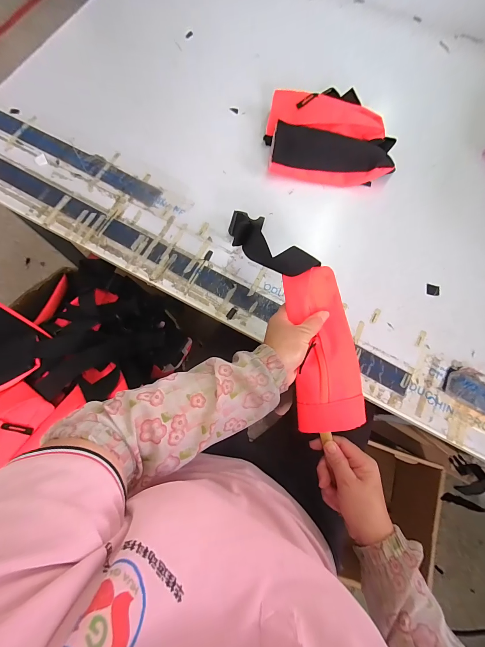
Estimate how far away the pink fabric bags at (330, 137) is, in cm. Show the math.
Endpoints: (264, 139), (395, 140)
True size ≈ 25.5 cm
Size in pixels = √((395 − 264)² + (140 − 139)²) = 131 px
Focal length ≈ 290 px
Distance from the camera = focal length × true size / size in pixels = 290 × 25.5 / 131 = 56.5 cm
